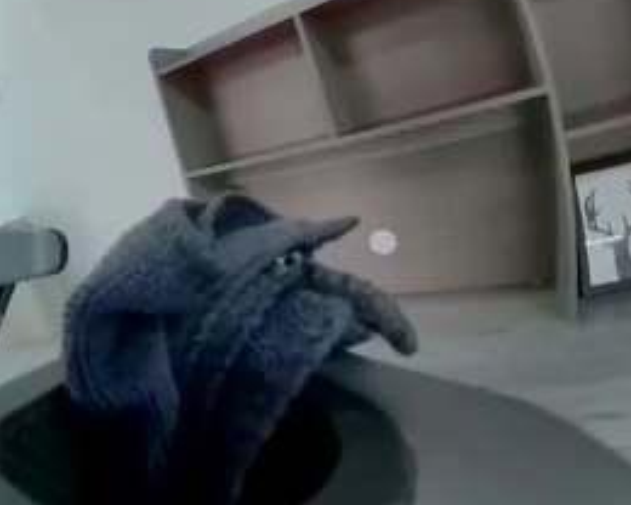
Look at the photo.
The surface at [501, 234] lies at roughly 693 mm from the camera.
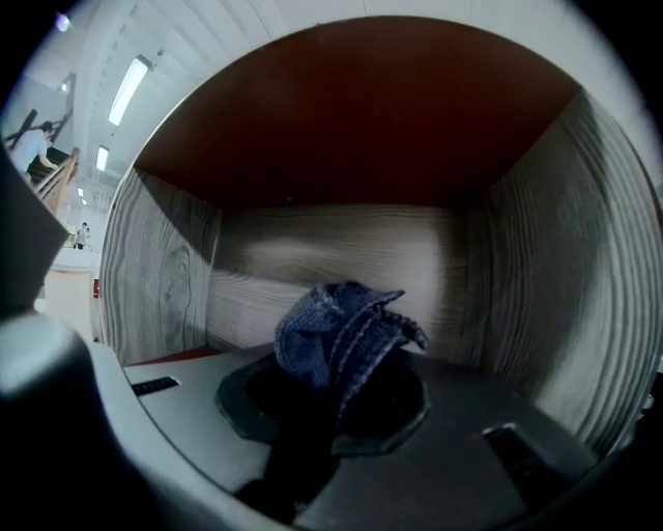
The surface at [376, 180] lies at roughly 112 mm from the camera.
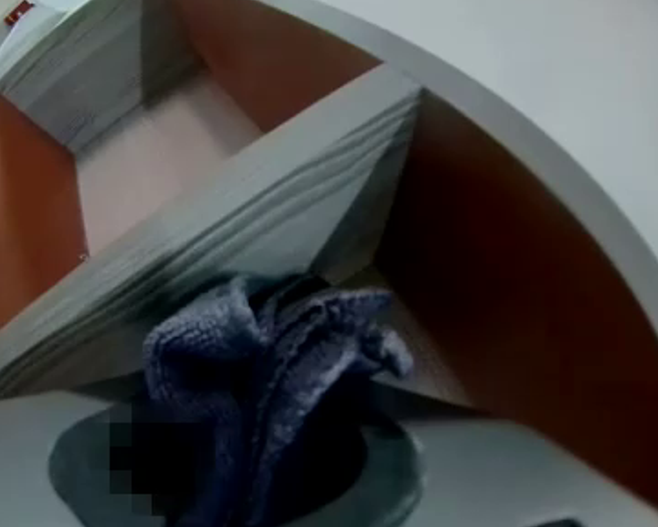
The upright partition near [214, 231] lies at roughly 52 mm from the camera.
